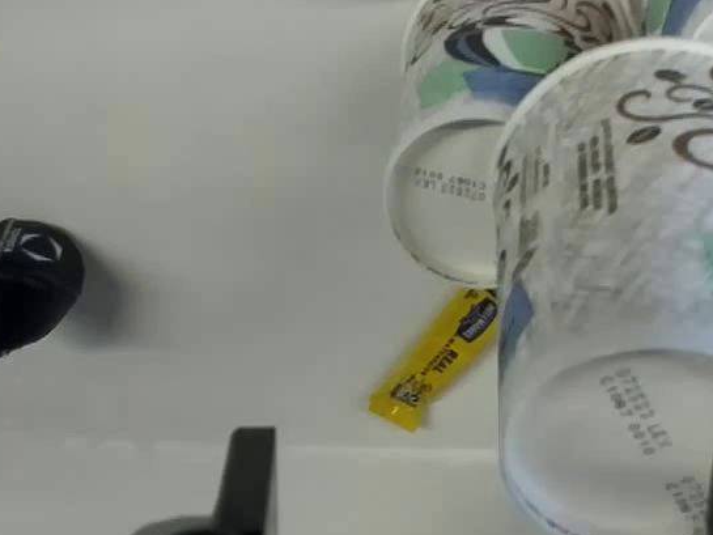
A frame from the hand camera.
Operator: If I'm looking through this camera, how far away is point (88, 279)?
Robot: 498 millimetres from the camera.
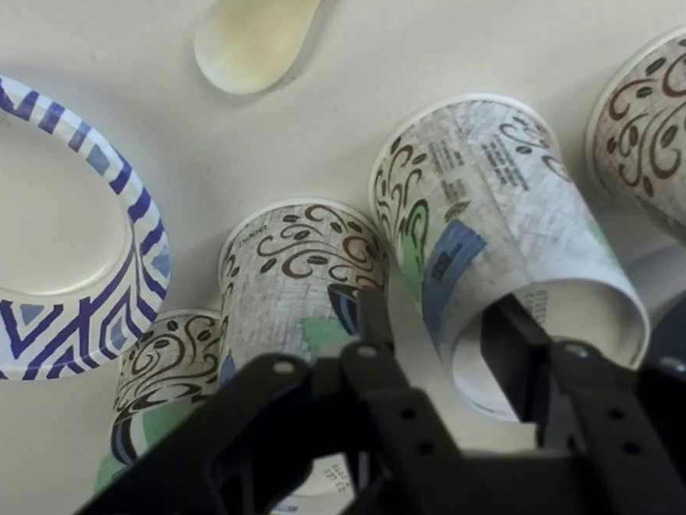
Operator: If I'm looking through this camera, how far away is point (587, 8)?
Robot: 223 millimetres from the camera.
